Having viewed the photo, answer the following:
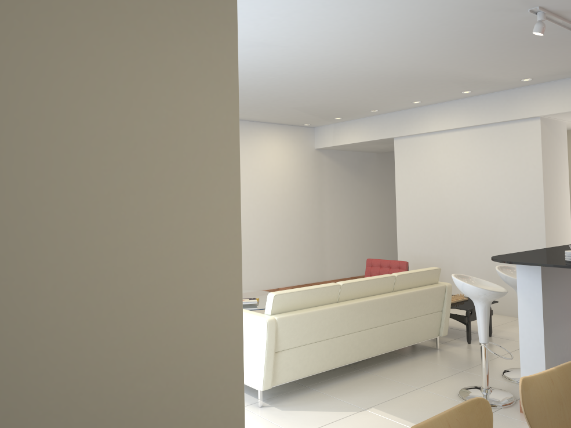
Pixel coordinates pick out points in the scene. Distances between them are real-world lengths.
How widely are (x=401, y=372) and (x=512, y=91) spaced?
432 cm

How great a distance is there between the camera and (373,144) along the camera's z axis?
968 cm

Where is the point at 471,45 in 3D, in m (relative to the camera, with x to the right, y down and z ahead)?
(1.85, -1.68, 5.04)

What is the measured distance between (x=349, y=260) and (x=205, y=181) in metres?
9.09

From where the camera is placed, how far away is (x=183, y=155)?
196 centimetres

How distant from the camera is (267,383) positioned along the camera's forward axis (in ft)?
13.9

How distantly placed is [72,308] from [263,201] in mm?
7779

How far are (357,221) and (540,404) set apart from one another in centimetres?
884

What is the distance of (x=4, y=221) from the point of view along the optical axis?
1.58 m

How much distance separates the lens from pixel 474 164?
303 inches

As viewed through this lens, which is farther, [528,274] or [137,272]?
[528,274]

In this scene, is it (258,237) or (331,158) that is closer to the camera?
(258,237)

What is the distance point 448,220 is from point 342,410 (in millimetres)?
4656

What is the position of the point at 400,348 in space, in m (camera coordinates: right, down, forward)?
(1.20, 1.39, 5.42)

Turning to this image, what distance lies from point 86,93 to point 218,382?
120 cm

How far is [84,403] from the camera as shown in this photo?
1741mm

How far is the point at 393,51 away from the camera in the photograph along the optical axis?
17.0 ft

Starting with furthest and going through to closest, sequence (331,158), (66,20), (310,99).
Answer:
(331,158) → (310,99) → (66,20)

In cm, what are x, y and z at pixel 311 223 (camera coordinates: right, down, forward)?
(51, 19, 1020)

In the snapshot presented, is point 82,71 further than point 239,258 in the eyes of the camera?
No

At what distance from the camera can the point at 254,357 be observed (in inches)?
168

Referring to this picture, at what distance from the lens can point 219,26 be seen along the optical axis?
6.77ft

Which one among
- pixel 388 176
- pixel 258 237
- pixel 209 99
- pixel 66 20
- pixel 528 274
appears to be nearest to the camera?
pixel 66 20
